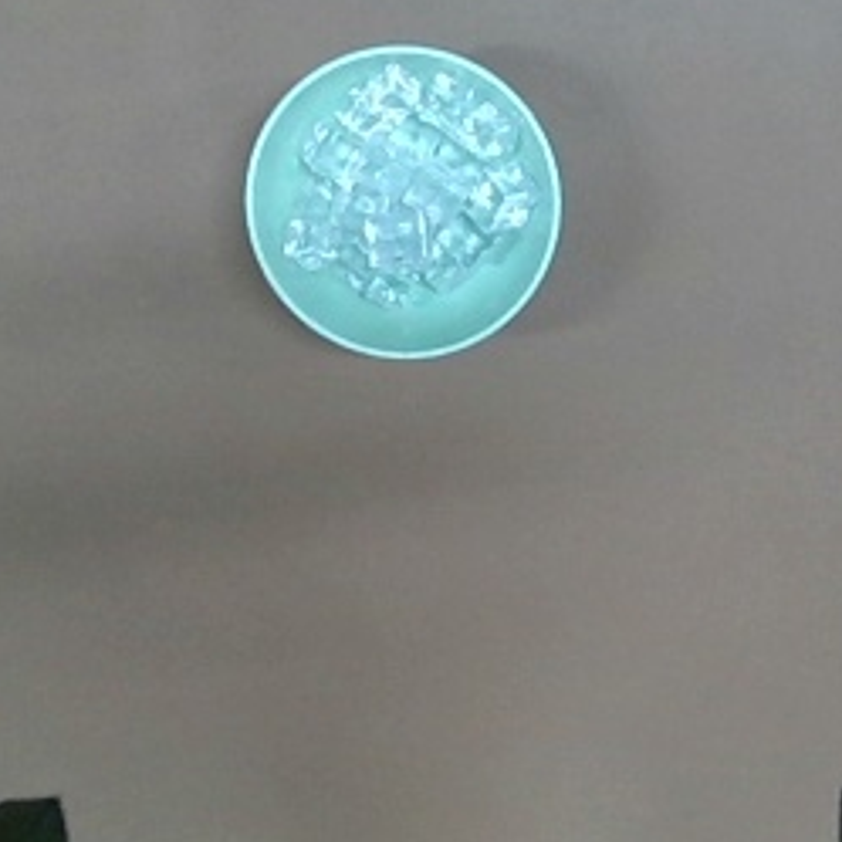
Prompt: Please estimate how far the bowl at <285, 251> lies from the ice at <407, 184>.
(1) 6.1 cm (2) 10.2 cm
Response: (1)

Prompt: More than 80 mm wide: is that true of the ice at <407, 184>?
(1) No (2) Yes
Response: (2)

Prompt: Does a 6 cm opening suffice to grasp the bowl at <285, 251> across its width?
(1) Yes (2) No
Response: (2)

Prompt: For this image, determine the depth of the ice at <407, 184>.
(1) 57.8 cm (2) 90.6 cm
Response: (1)

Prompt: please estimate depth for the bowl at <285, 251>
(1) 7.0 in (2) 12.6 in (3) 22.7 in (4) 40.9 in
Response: (3)

